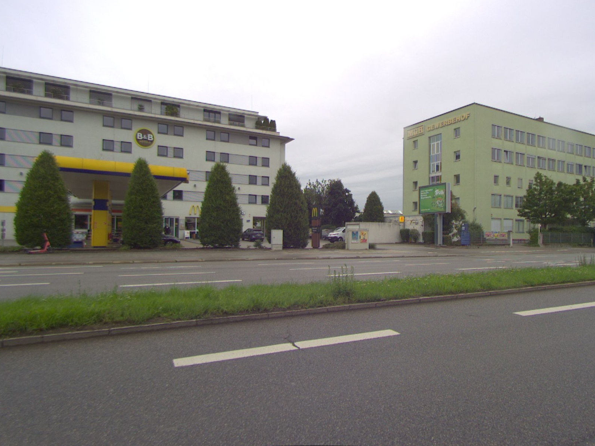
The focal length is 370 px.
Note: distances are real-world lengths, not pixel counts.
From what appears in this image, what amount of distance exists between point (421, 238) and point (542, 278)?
3196cm

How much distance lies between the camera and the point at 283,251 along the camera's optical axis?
23302 millimetres

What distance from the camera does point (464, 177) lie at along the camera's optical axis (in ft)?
167

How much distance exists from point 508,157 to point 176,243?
51123 mm

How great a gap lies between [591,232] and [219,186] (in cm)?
4756

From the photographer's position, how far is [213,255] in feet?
64.2

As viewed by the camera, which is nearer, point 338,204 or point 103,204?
point 103,204

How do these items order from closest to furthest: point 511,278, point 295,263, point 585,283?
point 511,278
point 585,283
point 295,263

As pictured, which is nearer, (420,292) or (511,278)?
(420,292)

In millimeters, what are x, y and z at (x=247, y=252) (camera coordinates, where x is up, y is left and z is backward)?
(-1674, 2924, -21931)

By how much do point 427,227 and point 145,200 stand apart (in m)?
29.8

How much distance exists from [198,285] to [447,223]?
35.2 meters

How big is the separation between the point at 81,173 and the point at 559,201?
162 feet

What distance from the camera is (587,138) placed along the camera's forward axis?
63540 millimetres

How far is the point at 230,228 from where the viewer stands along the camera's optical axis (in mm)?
25290

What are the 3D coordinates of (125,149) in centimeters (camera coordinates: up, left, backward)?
(876, 2127, -4677)

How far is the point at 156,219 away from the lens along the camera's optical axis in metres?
23.6

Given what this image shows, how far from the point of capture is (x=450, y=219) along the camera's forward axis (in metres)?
37.1

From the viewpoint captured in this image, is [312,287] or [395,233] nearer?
[312,287]

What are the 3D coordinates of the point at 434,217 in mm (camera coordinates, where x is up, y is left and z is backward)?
(526, -13491, -35208)

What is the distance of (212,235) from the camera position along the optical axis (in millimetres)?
24838

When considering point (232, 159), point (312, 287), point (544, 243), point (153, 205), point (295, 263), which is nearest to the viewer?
point (312, 287)

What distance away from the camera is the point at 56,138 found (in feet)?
143
